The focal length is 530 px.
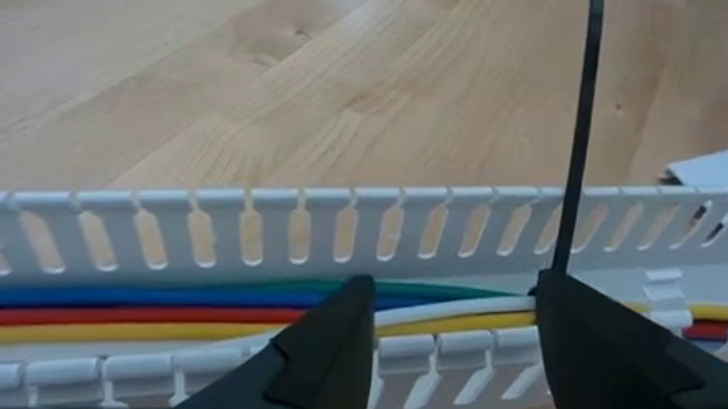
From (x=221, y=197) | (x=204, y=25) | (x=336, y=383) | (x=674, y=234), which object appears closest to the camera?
(x=336, y=383)

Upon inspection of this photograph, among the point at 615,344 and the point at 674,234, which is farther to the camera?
the point at 674,234

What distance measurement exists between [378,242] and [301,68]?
124mm

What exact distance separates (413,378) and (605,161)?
0.165 m

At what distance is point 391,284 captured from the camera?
185mm

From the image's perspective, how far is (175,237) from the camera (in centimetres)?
16.4

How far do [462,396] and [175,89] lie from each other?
182 millimetres

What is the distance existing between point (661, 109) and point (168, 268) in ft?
0.848

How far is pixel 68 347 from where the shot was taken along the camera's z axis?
0.522 feet

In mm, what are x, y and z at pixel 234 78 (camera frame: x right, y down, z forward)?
(-60, -59, 254)

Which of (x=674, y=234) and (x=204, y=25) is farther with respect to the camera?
(x=204, y=25)

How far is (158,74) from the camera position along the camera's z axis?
9.82 inches

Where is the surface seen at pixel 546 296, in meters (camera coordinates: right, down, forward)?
(0.033, 0.017, 0.093)

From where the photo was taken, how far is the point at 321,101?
0.820 feet

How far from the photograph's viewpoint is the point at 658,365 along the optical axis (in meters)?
0.064

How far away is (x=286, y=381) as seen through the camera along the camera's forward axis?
64 mm

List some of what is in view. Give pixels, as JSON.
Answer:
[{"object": "cables", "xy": [119, 317]}]

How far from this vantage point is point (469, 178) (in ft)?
0.743
